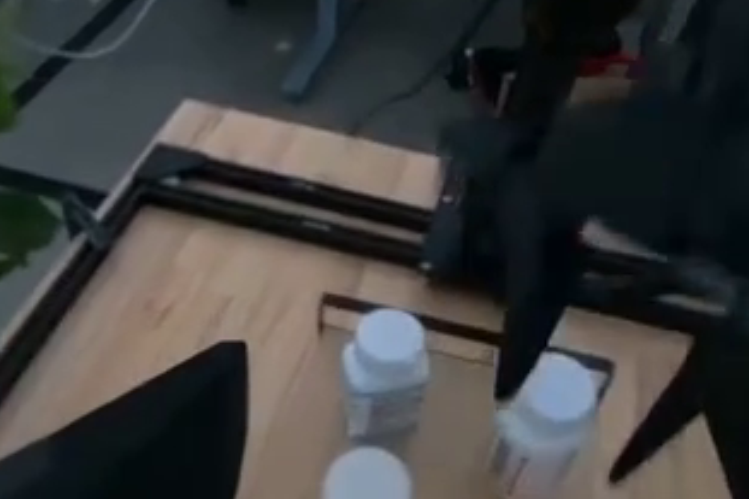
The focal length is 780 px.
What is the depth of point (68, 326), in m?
0.709
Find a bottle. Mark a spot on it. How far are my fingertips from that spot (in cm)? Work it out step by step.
Where the fingertips would meet: at (494, 387), depth: about 11.0 cm
Bottle: at (547, 415), depth: about 41.5 cm
Forward = object depth - fingertip depth = 41.5 - 11.0 = 30.5 cm
Right of the fingertips: about 5.7 cm
Down from the fingertips: about 6.9 cm
Straight-line distance = sqrt(forward^2 + right^2 + down^2) = sqrt(30.5^2 + 5.7^2 + 6.9^2) = 31.8 cm
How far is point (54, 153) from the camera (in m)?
2.249
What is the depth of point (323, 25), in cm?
272.0
